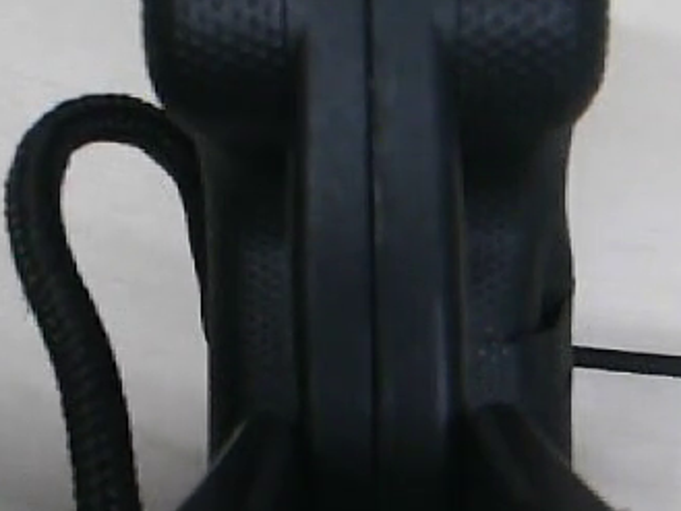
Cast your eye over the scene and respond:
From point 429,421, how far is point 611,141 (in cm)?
25.1

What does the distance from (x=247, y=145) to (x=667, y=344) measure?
0.790 feet

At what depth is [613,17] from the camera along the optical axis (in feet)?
1.12

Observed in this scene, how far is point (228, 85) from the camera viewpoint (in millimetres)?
115

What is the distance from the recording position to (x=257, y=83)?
0.375ft

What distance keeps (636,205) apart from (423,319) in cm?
24.5

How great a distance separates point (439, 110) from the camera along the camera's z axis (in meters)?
0.11

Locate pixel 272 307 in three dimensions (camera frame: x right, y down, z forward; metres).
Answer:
(-0.009, 0.007, 0.131)

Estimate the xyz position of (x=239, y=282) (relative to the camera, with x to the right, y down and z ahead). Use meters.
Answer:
(-0.013, 0.004, 0.133)

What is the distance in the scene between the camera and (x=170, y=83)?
0.381 feet

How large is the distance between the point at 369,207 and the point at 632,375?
0.797ft

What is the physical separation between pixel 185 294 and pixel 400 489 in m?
0.24

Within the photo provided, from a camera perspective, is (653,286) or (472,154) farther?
(653,286)

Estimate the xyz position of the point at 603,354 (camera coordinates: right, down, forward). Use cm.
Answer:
(8.5, 3.2, 33.0)

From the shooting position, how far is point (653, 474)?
32.7 centimetres

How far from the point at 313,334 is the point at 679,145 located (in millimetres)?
259

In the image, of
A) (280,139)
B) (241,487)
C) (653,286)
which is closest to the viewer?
(241,487)

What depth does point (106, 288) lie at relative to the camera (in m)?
0.34

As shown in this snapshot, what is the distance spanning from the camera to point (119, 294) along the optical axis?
34.1cm

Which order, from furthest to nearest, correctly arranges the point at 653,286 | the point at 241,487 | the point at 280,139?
the point at 653,286 > the point at 280,139 > the point at 241,487

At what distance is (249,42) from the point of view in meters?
0.11

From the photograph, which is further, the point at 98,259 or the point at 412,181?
the point at 98,259

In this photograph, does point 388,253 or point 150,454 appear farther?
point 150,454
